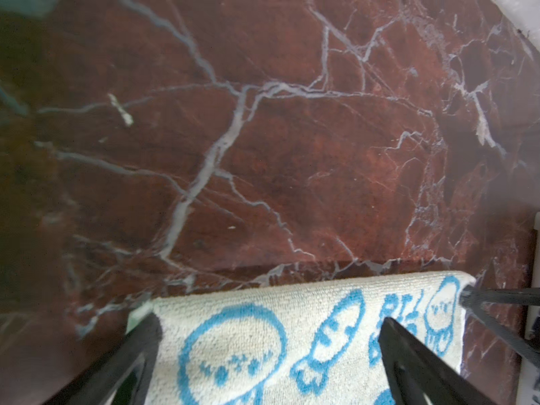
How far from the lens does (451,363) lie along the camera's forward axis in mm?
203

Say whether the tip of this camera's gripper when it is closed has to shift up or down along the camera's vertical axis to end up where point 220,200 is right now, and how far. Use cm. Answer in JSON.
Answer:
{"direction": "up", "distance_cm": 5.1}

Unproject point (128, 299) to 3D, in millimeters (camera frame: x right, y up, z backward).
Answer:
(-58, -38, -94)

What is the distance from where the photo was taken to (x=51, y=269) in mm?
82

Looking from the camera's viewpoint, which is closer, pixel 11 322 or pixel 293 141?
pixel 11 322

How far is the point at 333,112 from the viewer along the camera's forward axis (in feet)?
0.436

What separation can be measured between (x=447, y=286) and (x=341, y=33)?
0.647ft

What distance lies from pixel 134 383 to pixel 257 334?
0.053 m

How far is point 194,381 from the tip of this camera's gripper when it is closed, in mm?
40

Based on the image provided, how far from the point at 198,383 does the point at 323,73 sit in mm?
159

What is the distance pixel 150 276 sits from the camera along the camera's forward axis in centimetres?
9.7

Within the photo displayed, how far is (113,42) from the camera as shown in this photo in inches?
3.35

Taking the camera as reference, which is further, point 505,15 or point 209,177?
point 505,15

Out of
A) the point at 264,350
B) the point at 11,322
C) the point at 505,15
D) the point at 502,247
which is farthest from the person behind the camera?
the point at 502,247

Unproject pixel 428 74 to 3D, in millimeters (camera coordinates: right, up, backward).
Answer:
(117, 88, -169)

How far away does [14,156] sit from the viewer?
0.076m

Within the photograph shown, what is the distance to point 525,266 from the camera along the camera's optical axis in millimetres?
275

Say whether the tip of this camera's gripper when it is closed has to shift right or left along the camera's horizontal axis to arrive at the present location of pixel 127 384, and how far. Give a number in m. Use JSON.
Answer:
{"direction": "left", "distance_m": 0.049}

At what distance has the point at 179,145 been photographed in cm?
9.8

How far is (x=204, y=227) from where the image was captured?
0.105 meters

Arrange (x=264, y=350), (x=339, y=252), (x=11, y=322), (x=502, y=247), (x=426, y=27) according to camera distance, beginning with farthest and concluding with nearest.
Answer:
(x=502, y=247), (x=426, y=27), (x=339, y=252), (x=264, y=350), (x=11, y=322)

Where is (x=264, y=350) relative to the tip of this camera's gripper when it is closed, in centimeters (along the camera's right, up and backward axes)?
(-0.1, -2.0, -2.2)

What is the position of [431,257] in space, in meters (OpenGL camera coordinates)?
(0.132, -0.042, -0.188)

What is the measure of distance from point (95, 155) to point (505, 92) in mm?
334

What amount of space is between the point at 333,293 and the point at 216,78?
0.406 ft

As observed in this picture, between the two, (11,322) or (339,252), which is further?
(339,252)

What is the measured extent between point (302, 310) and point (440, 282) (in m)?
0.133
